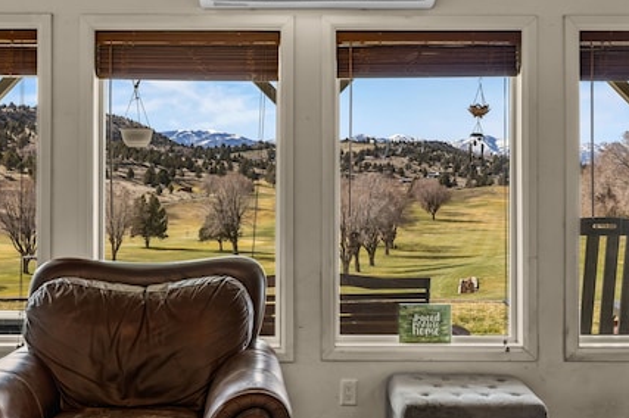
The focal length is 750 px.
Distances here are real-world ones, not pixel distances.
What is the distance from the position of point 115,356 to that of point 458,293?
1.61 metres

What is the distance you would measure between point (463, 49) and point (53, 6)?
1844 millimetres

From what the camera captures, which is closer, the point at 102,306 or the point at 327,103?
the point at 102,306

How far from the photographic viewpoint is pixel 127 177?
11.3 ft

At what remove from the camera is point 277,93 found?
342cm

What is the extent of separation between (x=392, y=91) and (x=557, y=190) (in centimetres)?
86

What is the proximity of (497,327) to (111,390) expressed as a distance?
178 cm

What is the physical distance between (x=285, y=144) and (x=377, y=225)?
585 mm

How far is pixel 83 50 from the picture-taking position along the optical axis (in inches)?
129

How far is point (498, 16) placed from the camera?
3300 mm

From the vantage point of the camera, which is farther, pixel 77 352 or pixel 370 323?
pixel 370 323

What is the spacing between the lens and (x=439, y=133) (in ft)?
11.5

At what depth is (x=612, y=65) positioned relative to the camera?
3406 millimetres

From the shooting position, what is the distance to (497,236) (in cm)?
351

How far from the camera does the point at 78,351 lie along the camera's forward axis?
2.75 m

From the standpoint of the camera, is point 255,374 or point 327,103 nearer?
point 255,374

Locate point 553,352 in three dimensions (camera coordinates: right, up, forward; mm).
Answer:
(1059, -636, 3376)

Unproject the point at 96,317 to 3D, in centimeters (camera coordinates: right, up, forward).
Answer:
(-81, -40, 279)

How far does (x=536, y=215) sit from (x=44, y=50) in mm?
2301

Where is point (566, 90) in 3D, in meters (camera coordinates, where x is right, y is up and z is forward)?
(1.12, 0.53, 3.34)

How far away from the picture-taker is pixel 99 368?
2743mm
